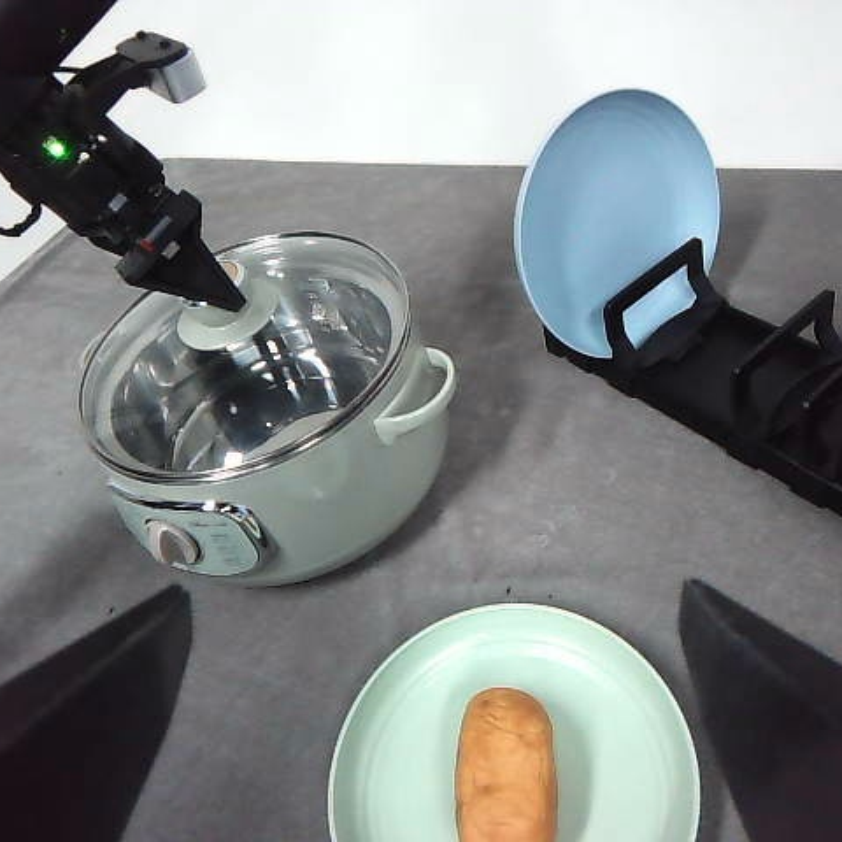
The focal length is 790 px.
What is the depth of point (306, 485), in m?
0.49
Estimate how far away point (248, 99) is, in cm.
101.3
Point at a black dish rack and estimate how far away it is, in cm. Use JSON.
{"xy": [770, 395], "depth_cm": 58.1}
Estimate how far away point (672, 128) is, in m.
0.61
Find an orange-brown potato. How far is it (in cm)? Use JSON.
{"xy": [504, 765], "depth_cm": 40.5}
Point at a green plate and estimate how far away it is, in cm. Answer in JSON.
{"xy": [385, 753], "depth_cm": 46.7}
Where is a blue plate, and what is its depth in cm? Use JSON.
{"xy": [613, 192], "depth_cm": 62.2}
